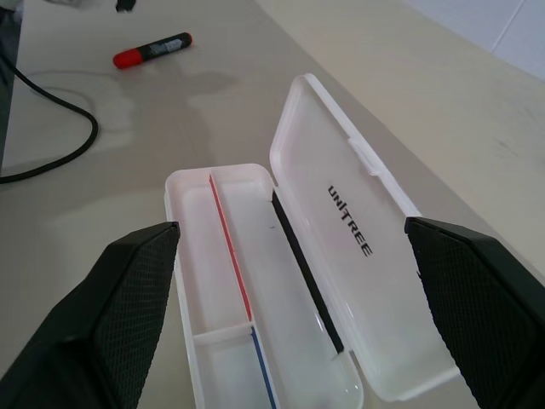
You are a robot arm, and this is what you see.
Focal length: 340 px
which is deeper the surface at (119, 92) or the surface at (189, 143)
Return JSON.
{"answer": "surface at (119, 92)"}
If you stretched a string from the red marker at (152, 51) straight to the surface at (312, 109), how long would it be in cm? Round it. Return JSON.
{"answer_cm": 27}
Report the depth value at the red marker at (152, 51). (Unit: cm) Round it. Return JSON.
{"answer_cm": 40}
Checking: how far is the surface at (234, 371) from my camera right now in cm? Round it. Return JSON.
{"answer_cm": 18}
Checking: how far is the surface at (72, 112) from my camera right now in cm? Round it. Return JSON.
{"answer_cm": 33}
How much farther into the scene does the surface at (66, 125) lie than the surface at (312, 109) in cm? Round it. Return JSON.
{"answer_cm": 9}
